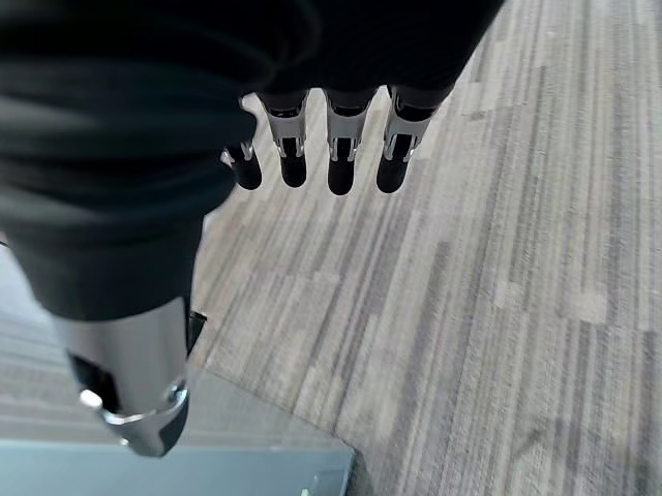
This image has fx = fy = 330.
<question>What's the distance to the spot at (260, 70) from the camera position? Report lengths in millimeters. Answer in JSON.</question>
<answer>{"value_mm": 49}</answer>
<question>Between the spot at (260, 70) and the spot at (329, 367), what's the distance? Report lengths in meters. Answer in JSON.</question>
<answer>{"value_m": 0.636}</answer>
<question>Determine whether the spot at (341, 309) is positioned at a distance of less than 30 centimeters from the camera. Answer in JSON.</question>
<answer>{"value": false}</answer>
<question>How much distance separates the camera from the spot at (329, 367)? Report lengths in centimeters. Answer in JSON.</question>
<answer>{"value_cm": 63.9}</answer>
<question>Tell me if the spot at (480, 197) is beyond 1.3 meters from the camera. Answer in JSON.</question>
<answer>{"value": false}</answer>
